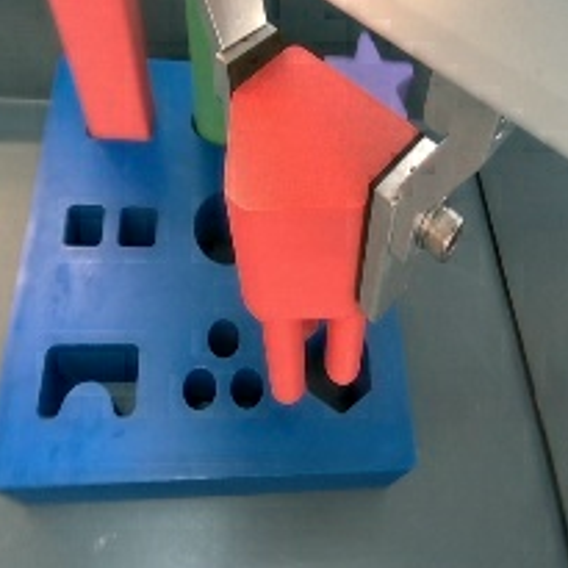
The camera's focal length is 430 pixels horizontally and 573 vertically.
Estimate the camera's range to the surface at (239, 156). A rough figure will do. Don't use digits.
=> Twelve centimetres
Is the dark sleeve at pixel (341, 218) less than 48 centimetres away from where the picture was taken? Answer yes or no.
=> No dark sleeve visible
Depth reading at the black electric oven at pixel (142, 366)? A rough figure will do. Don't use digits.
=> Black electric oven not visible
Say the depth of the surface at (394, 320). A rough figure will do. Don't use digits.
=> Twenty-seven centimetres
